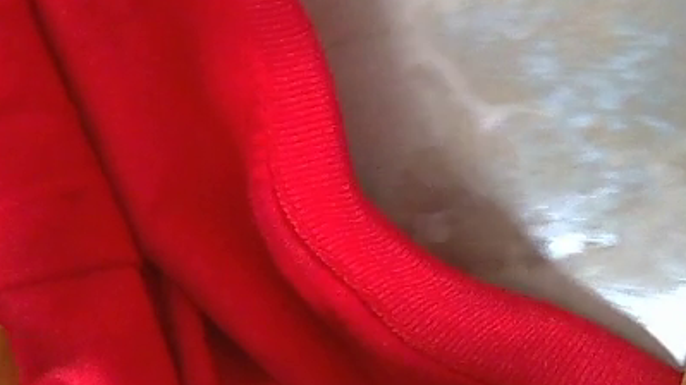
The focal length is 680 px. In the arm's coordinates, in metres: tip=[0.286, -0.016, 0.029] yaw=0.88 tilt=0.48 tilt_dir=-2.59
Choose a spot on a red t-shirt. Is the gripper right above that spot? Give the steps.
Red t-shirt: at (71, 143)
Where the gripper would land: (371, 330)
Gap right in the picture ≈ -0.047 m
Gap up in the picture ≈ 0.025 m
Picture right, in the arm's axes = (cos(yaw), sin(yaw)) = (cos(0.88), sin(0.88)) = (0.637, 0.771)
Picture up, in the arm's axes = (-sin(yaw), cos(yaw)) = (-0.771, 0.637)
Move = gap right × picture right + gap up × picture up = -0.047 × (0.637, 0.771) + 0.025 × (-0.771, 0.637) = (-0.049, -0.020) m
New position = tip + move = (0.286, -0.016) + (-0.049, -0.020) = (0.237, -0.036) m
Distance to move = √((-0.049)² + (-0.020)²) = 0.053 m
Lined up (within 0.02 m)? 0.053 ≥ 0.02, so no
